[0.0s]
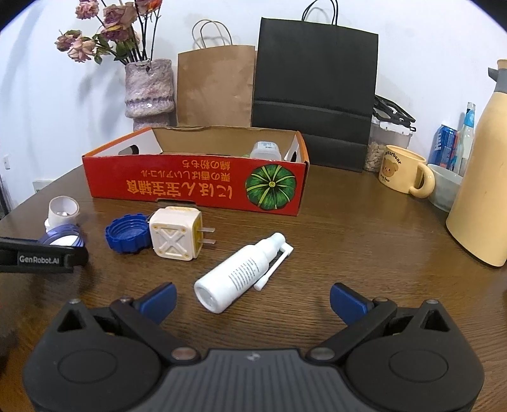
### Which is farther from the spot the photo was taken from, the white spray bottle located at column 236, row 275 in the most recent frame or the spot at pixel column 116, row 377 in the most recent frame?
The white spray bottle located at column 236, row 275 in the most recent frame.

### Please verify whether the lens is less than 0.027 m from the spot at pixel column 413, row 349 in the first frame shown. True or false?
False.

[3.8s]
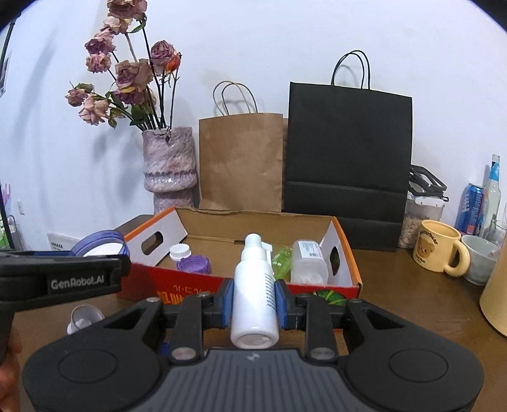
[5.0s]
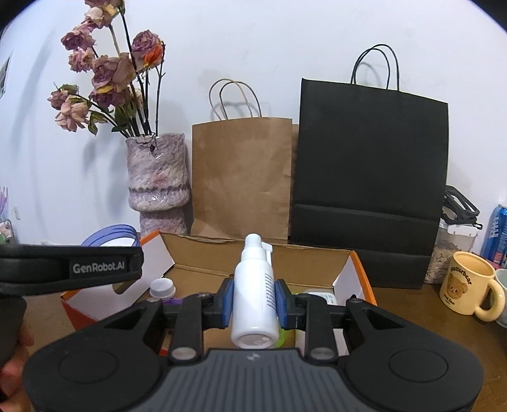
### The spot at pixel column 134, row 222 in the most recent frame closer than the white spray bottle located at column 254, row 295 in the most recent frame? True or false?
False.

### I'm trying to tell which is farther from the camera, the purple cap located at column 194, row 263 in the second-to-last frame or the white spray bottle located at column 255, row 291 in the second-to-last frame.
The purple cap.

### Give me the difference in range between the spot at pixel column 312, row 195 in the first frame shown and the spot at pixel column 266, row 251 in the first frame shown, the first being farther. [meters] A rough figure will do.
0.15 m.

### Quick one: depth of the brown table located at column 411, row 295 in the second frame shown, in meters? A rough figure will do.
0.30 m.

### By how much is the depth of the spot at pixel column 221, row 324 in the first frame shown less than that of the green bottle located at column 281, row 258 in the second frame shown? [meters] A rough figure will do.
0.20 m.

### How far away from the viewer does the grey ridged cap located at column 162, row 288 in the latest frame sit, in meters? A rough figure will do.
0.32 m.

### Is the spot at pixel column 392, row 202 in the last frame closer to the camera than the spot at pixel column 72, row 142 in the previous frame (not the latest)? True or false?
True.

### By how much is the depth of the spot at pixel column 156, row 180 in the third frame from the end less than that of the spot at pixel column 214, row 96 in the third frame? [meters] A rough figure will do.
0.15 m.

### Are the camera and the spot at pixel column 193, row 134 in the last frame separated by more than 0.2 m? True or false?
True.

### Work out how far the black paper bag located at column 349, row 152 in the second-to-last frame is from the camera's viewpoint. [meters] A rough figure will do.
0.40 m.

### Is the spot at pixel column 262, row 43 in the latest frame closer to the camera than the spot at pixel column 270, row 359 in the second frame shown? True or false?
False.

